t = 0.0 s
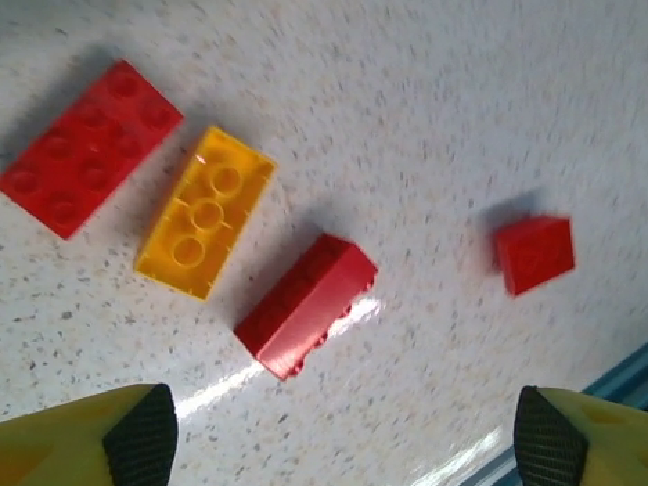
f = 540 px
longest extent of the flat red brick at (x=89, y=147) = 63 mm
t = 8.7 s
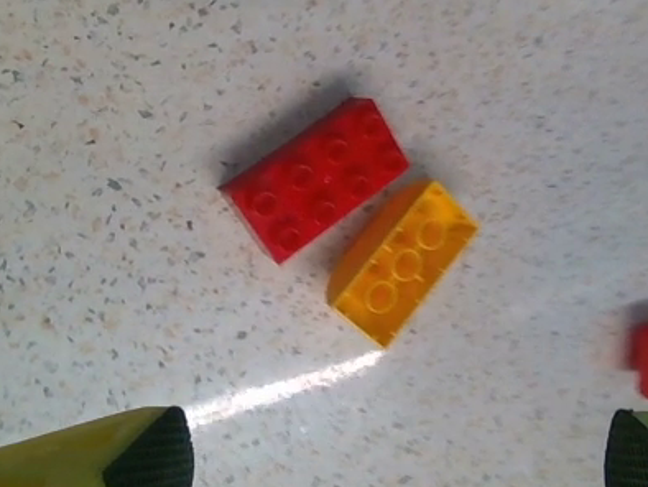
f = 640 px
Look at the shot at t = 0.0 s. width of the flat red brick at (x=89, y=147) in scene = 31 mm
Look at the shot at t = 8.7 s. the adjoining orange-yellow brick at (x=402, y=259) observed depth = 255 mm
